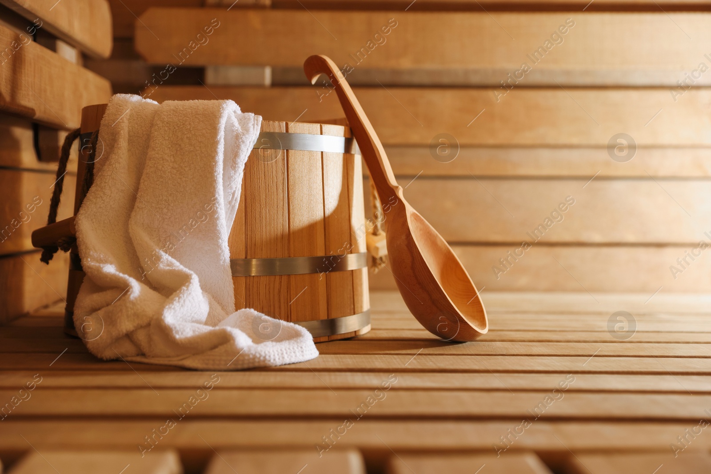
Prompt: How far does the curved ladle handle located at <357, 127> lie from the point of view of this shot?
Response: 66.1 centimetres

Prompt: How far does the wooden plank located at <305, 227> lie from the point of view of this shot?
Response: 61.7 centimetres

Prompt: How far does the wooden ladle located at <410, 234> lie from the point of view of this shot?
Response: 62.9 centimetres

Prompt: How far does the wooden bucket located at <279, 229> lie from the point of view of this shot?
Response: 60.7 centimetres

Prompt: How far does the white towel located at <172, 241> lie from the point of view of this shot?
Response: 58.7 centimetres

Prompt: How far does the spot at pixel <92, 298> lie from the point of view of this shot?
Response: 57.2 centimetres

